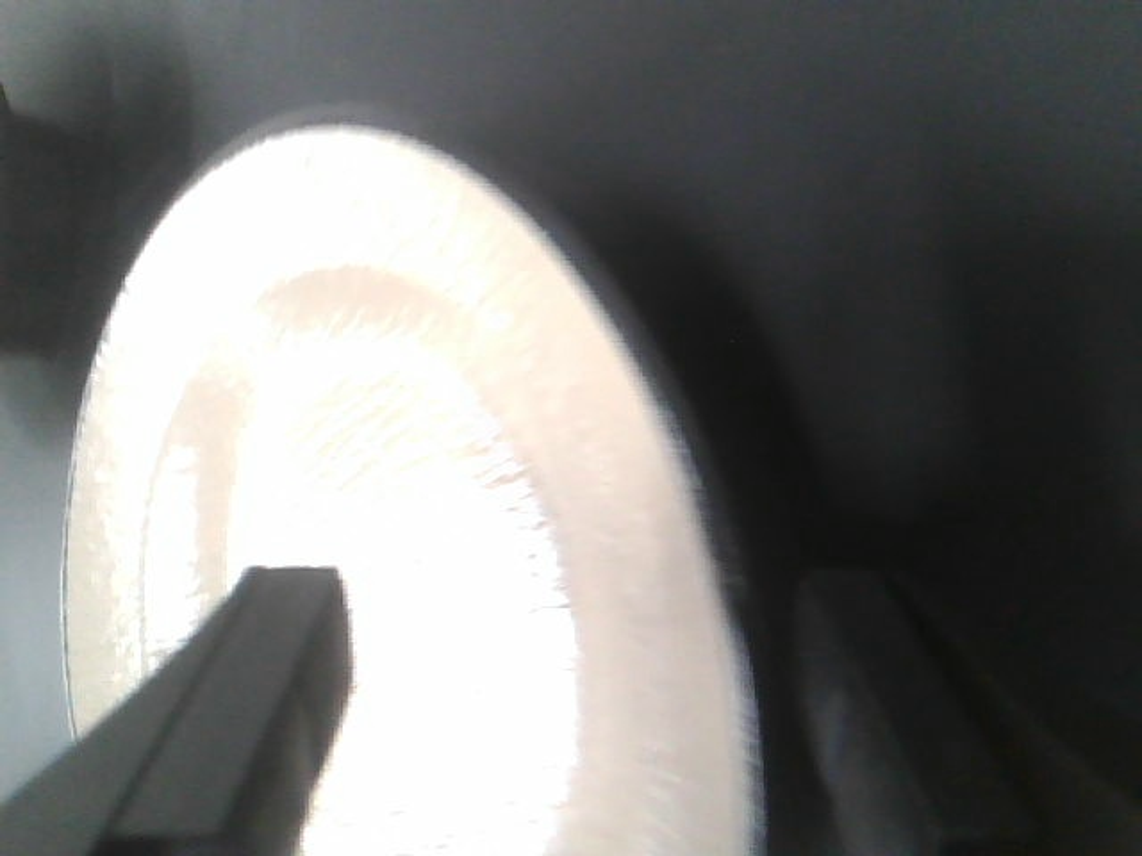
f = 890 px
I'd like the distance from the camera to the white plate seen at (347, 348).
Along the camera's viewing axis, the white plate seen at (347, 348) is 7.7 inches out.
